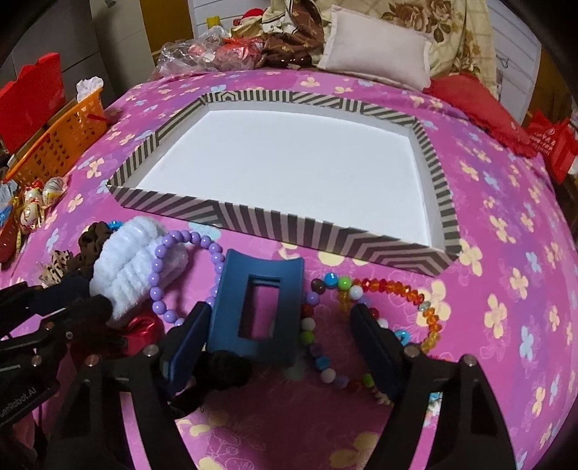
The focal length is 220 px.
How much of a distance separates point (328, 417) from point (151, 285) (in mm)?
139

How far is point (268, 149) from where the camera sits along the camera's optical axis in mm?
236

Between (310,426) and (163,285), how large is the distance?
13.3 cm

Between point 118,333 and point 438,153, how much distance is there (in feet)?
1.374

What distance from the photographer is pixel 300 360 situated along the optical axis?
0.411ft

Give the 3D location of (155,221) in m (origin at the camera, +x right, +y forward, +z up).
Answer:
(-0.092, 0.146, 0.019)

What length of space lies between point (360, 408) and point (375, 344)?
68 mm

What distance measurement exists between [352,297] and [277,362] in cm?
6.3

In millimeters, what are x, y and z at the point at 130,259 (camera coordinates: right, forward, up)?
(-99, 124, -8)

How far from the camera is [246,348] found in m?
0.107

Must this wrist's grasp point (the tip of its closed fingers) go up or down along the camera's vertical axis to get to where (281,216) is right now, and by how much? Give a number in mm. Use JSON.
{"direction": "up", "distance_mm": 56}

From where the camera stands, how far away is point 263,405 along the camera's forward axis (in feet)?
0.362

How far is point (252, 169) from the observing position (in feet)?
0.716

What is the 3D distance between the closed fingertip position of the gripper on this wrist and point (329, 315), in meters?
0.035

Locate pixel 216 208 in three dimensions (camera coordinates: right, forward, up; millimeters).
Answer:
(-45, 154, 28)

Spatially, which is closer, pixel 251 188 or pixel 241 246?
pixel 241 246

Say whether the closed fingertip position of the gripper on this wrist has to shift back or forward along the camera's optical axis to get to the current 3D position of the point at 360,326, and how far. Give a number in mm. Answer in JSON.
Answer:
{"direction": "back", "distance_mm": 34}

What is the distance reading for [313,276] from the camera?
156mm

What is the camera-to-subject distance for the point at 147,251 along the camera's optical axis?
5.10 inches

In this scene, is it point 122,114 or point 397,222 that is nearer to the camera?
point 397,222

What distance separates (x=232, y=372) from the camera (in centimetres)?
9.4

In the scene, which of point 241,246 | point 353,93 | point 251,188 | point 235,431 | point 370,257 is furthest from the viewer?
point 353,93

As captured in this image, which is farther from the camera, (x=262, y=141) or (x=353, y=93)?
(x=353, y=93)

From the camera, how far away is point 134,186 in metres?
0.218

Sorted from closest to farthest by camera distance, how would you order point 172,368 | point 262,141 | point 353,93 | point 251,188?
point 172,368, point 251,188, point 262,141, point 353,93

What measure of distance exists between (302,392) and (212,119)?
358 mm

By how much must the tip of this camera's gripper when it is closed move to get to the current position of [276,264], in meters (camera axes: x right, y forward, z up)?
(-0.002, 0.004, 0.026)
